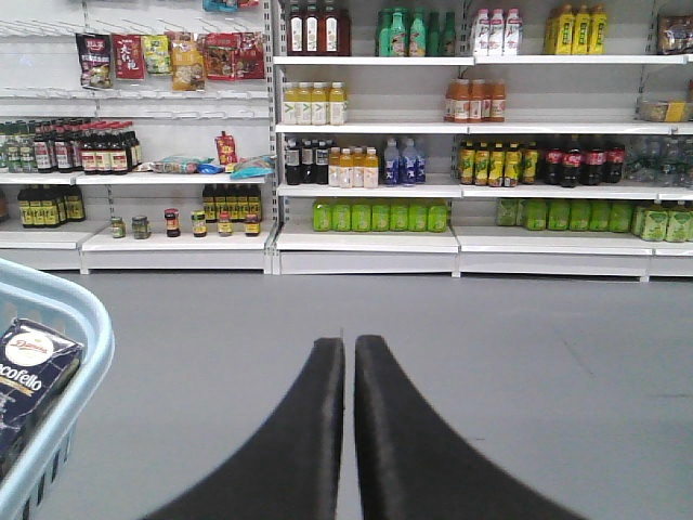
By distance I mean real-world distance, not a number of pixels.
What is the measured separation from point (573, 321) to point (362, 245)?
3.158ft

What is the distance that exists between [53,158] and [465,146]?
1.881 metres

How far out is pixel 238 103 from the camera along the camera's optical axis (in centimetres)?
261.2

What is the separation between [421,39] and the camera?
7.494ft

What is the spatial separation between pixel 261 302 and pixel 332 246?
46.4cm

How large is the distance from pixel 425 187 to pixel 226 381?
1.257 meters

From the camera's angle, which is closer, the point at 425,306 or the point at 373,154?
the point at 425,306

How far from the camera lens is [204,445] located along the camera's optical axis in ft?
4.751

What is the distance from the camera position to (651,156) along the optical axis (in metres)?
2.668

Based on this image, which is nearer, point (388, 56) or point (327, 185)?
point (388, 56)

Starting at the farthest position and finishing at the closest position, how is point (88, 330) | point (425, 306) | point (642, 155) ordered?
point (642, 155) > point (425, 306) > point (88, 330)

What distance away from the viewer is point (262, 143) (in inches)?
105.08

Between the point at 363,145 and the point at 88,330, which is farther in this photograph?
the point at 363,145

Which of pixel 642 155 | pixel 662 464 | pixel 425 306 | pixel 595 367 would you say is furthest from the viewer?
pixel 642 155

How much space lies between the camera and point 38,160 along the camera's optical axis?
2468mm

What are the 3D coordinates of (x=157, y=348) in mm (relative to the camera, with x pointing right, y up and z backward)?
(-666, -379, -1926)

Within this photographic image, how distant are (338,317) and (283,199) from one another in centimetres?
86.1

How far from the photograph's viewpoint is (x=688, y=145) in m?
2.565

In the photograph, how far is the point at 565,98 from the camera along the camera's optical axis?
2.685 meters

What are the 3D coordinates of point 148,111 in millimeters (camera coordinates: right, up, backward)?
(-952, 643, -2636)

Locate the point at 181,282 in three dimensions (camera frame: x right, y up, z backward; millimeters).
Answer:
(-741, -182, -2453)

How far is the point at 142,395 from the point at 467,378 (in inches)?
40.23

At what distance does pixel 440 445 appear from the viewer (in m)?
0.083
